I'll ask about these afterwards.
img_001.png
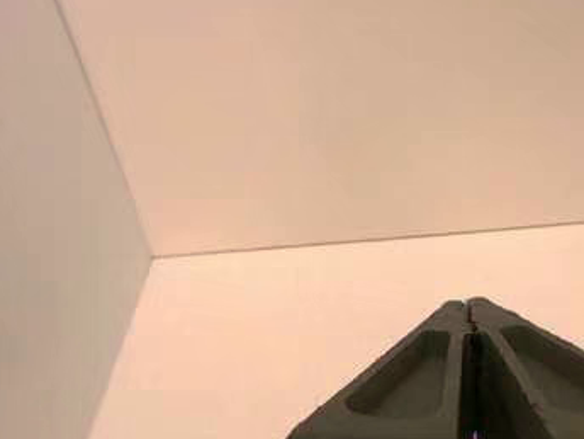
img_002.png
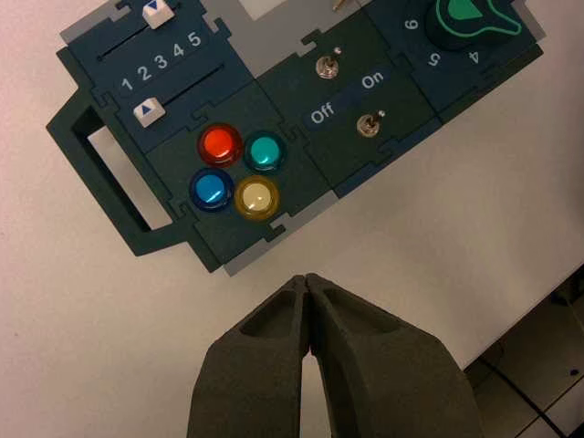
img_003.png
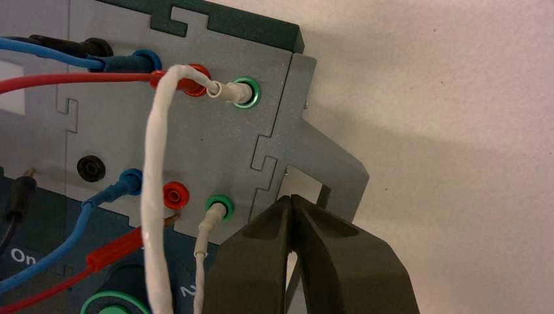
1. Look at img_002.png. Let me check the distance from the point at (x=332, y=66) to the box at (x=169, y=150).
136 mm
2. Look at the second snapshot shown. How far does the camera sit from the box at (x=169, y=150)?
286 mm
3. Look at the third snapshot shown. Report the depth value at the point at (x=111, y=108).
129 mm
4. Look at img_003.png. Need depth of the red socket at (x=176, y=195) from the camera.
137 mm
